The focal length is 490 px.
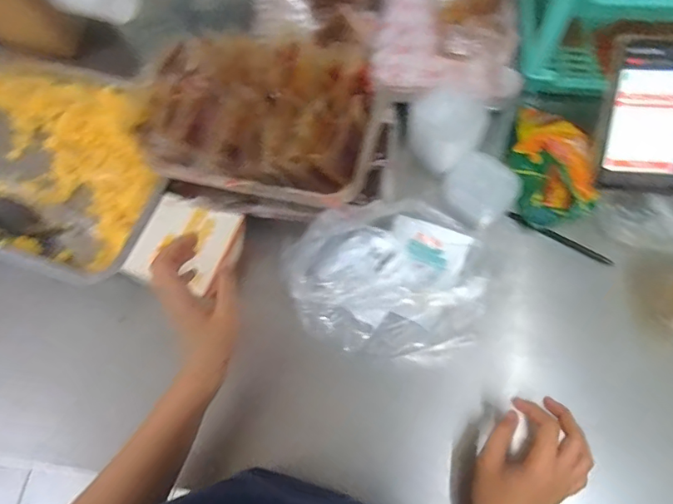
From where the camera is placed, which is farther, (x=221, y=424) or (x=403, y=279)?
(x=221, y=424)

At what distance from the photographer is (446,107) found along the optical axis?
60.9 centimetres

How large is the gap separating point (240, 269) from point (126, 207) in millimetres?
169

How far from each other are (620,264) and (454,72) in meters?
0.357

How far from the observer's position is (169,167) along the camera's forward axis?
567 mm

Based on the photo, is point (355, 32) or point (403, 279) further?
point (355, 32)

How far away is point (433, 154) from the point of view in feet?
2.031

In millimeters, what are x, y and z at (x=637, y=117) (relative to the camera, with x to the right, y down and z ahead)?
(337, -151, 536)

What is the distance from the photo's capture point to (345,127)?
514 millimetres

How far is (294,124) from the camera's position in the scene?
1.693ft

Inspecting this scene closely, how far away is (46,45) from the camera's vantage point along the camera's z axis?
0.831 metres

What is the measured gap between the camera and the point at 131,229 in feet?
2.049

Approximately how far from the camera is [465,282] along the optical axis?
21.06 inches

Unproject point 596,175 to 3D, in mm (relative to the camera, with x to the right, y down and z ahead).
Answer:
(307, -90, 567)

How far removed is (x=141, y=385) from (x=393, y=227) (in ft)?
1.192

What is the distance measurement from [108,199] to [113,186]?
0.018 m

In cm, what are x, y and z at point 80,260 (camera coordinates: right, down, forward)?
(-32.0, 1.1, 63.0)

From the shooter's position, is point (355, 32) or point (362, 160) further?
point (355, 32)

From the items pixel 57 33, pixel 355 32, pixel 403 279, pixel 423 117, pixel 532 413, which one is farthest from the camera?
pixel 57 33

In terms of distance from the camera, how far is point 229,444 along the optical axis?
2.028 feet

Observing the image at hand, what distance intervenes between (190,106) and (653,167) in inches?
20.96

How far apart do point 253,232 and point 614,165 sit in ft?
1.467

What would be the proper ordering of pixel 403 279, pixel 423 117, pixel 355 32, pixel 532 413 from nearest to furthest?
pixel 532 413 → pixel 403 279 → pixel 423 117 → pixel 355 32
